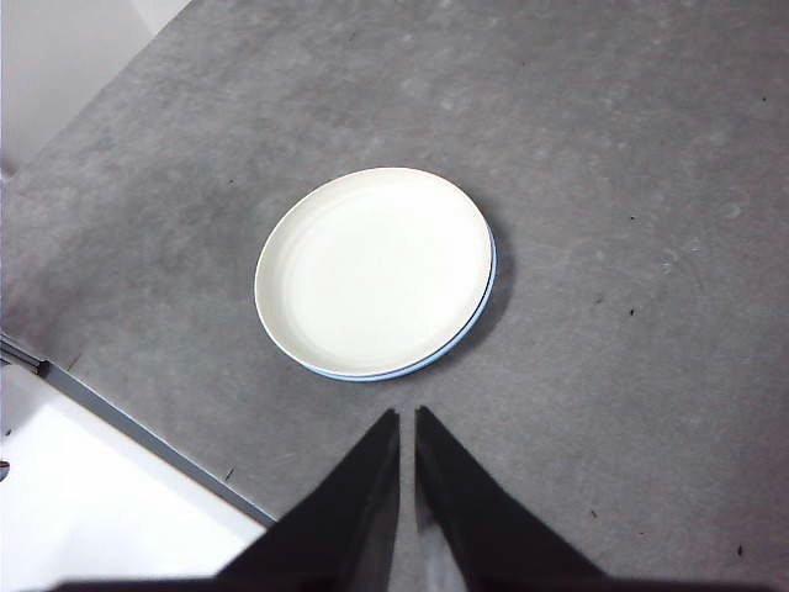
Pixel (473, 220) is 1.1 in above the countertop.
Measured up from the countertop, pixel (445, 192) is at 1.1 in.
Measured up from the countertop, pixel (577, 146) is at 0.0 in.
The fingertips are 10.8 in off the countertop.
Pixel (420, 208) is 0.6 in above the countertop.
